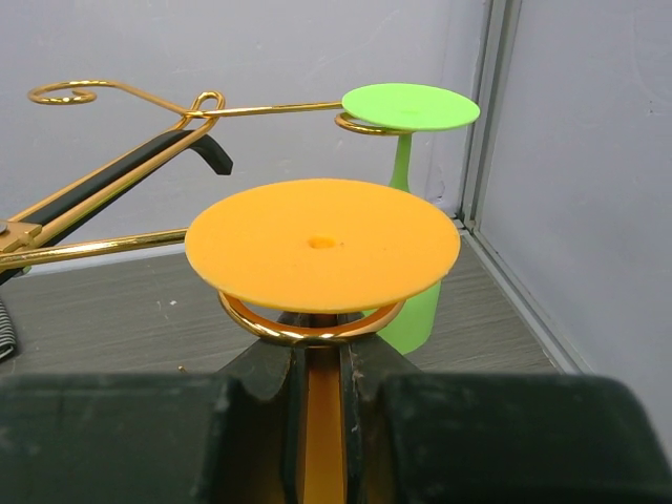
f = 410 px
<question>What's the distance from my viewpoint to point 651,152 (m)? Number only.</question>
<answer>0.338</answer>
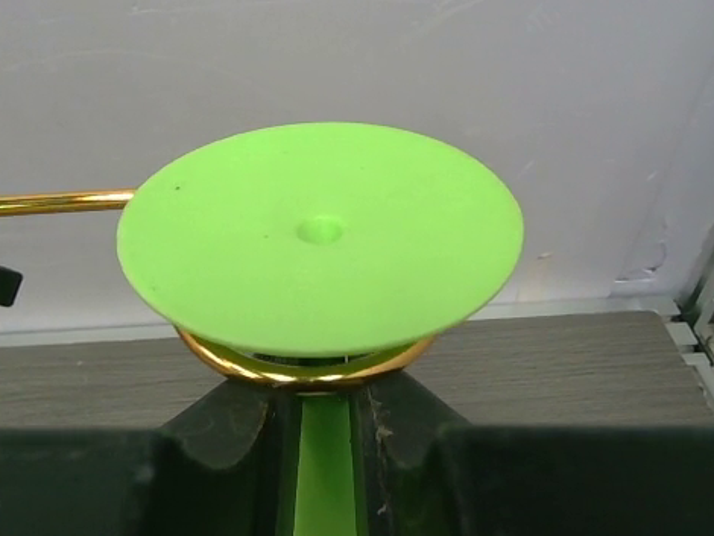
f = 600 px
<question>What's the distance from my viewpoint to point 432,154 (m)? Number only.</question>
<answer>0.135</answer>
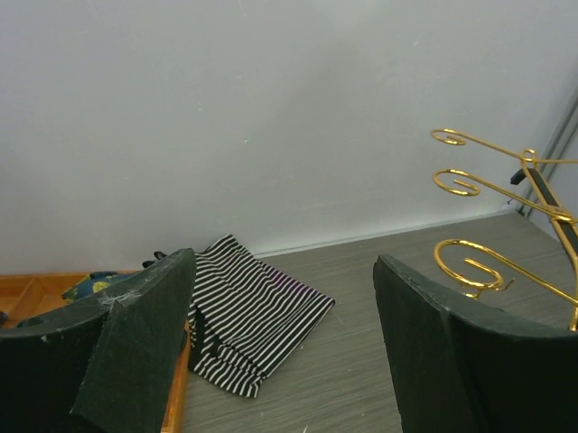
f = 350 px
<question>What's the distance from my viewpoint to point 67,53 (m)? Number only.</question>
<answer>0.439</answer>
